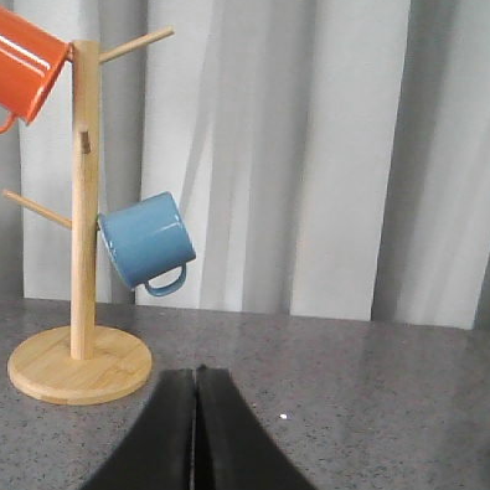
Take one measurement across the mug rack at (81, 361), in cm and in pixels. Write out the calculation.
Actual span ≈ 29.3 cm
Opposite edges: (70, 403), (93, 41)
Span in the image = sqrt((93 - 70)^2 + (403 - 41)^2) = 363 px
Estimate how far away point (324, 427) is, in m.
0.514
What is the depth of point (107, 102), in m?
0.663
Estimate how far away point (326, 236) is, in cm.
68.7
